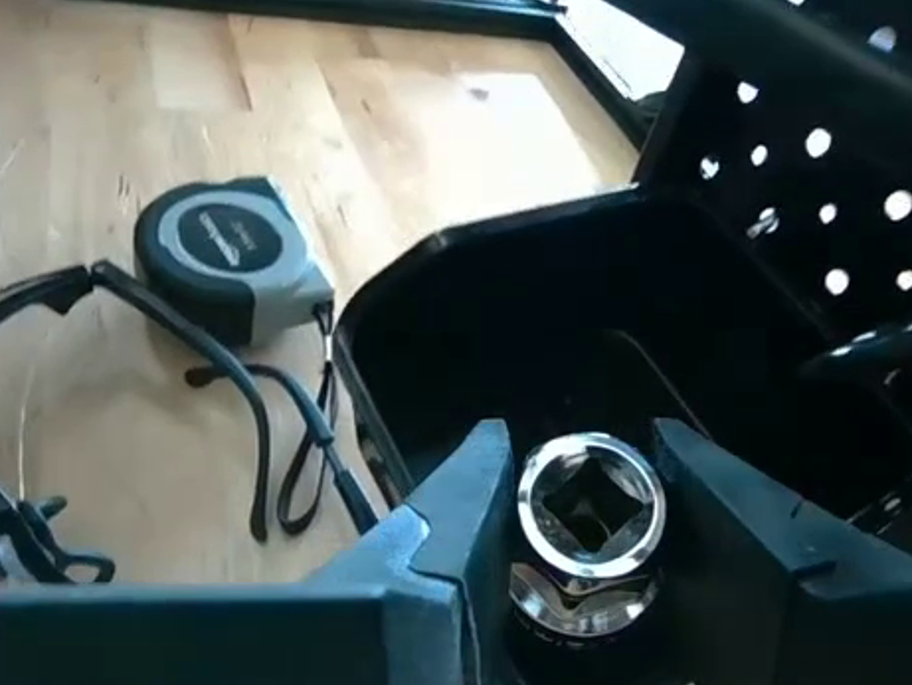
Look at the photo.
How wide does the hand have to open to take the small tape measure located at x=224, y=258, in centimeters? 5 cm
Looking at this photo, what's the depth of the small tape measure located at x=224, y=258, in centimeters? 22 cm
